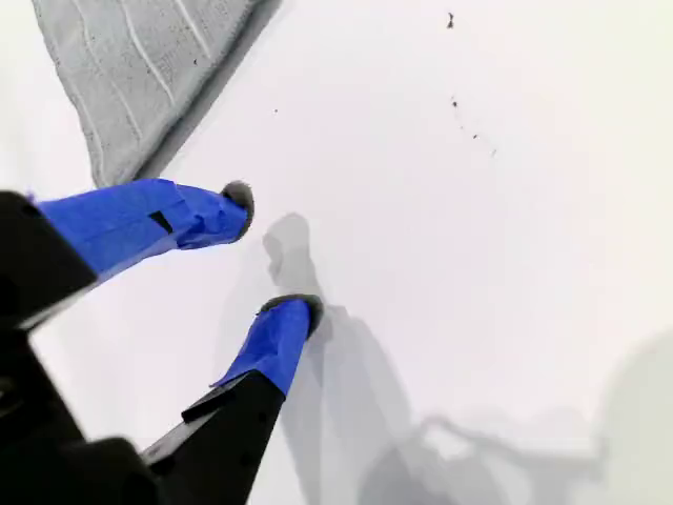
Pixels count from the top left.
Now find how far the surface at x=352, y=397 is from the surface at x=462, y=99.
The Euclidean distance from the surface at x=462, y=99 to the surface at x=352, y=397 measures 0.091 m.
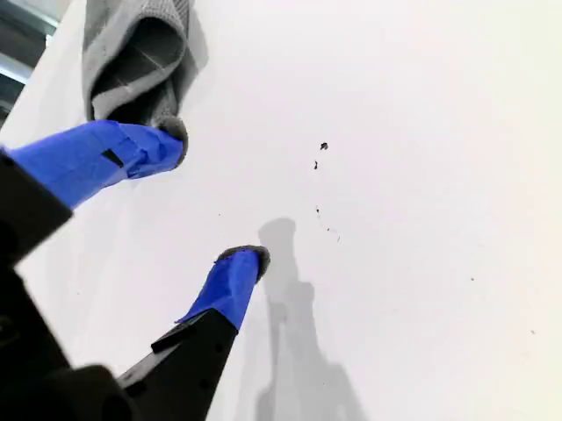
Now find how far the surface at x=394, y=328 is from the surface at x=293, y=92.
The Euclidean distance from the surface at x=293, y=92 to the surface at x=394, y=328 measures 0.104 m.
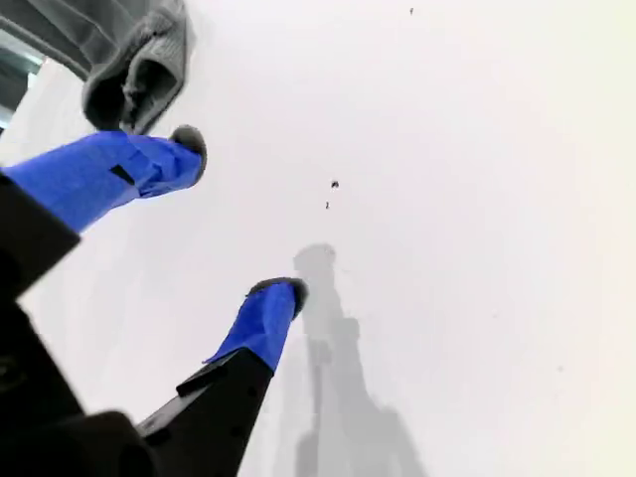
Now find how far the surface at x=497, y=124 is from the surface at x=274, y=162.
The Euclidean distance from the surface at x=274, y=162 to the surface at x=497, y=124 measures 0.093 m.
